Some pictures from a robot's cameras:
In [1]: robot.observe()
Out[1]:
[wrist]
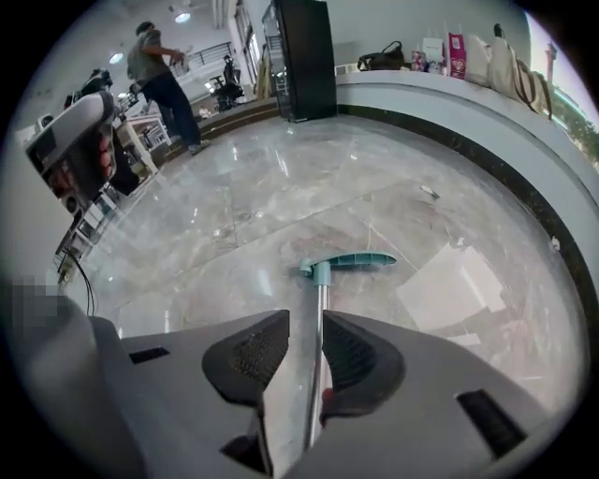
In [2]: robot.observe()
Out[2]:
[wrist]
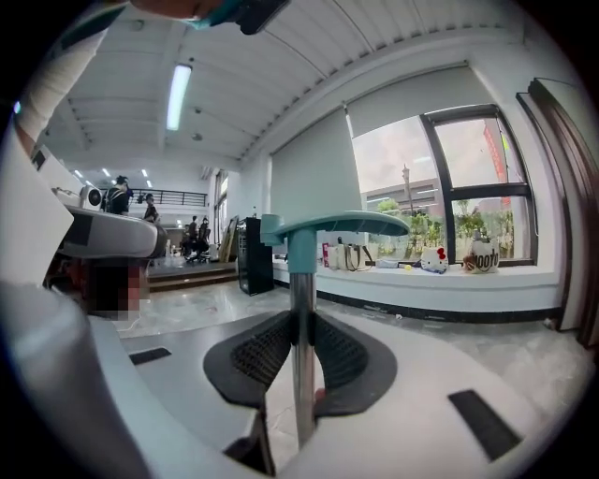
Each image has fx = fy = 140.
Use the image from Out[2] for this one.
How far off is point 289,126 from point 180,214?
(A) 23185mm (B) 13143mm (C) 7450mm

(C) 7450mm

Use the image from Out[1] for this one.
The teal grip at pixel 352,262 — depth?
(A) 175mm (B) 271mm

(A) 175mm

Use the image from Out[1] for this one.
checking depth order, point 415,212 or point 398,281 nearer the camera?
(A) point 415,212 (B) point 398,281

(B) point 398,281

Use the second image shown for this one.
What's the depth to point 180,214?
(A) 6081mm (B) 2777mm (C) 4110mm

(A) 6081mm

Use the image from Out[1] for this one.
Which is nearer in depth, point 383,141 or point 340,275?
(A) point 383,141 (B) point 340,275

(B) point 340,275

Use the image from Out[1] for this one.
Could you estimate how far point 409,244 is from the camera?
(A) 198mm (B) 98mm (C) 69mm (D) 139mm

(A) 198mm

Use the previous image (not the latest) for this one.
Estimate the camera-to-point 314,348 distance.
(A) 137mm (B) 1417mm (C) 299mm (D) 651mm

(A) 137mm

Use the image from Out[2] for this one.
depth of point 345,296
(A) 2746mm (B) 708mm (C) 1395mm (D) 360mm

(C) 1395mm

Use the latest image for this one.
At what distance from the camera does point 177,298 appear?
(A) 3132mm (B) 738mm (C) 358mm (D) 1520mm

(D) 1520mm

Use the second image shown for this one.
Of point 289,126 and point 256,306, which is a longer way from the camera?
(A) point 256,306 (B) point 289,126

(B) point 289,126

